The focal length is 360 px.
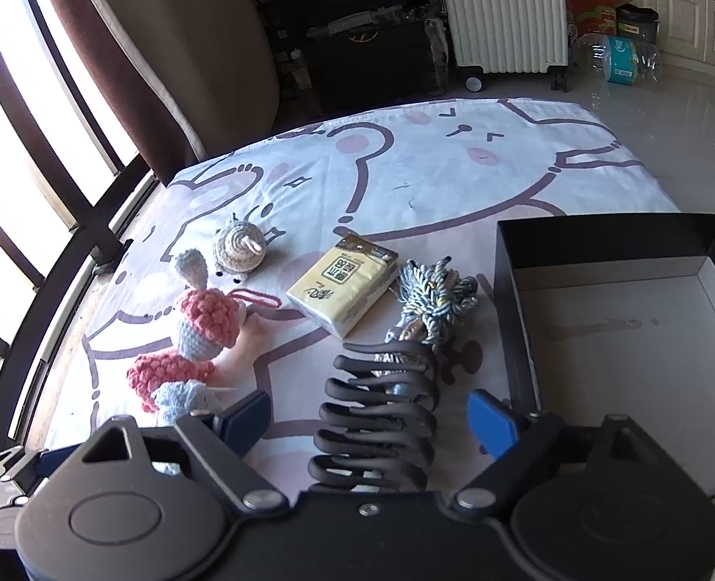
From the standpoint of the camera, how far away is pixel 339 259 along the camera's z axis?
282 mm

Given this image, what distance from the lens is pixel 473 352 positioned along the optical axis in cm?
23.1

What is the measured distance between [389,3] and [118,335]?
40.47 inches

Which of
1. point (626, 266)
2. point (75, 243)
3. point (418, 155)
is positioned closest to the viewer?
point (626, 266)

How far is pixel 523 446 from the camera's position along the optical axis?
69mm

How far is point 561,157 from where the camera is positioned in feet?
1.14

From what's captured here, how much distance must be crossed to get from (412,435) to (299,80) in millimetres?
1039

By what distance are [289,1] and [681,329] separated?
1184 millimetres

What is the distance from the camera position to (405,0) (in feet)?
2.61

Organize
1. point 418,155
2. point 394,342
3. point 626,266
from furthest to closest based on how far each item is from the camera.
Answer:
1. point 418,155
2. point 626,266
3. point 394,342

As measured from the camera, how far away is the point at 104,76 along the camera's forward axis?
1.392 ft

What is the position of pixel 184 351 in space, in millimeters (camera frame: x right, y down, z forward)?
(-127, 44, 243)

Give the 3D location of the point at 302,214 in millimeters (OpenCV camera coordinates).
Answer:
(-60, -82, 383)

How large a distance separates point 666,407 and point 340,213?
1.098 feet

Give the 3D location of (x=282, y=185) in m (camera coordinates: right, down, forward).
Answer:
(-0.096, -0.133, 0.440)

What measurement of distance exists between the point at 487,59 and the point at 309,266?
3.088 ft

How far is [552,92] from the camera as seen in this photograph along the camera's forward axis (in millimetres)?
848

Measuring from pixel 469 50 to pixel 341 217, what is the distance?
0.86m

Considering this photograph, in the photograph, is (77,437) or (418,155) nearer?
(77,437)

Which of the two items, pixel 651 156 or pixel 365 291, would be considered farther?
pixel 651 156

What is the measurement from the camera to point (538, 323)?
0.23 m

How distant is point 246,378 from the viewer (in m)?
0.26

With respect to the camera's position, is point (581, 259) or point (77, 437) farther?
point (77, 437)
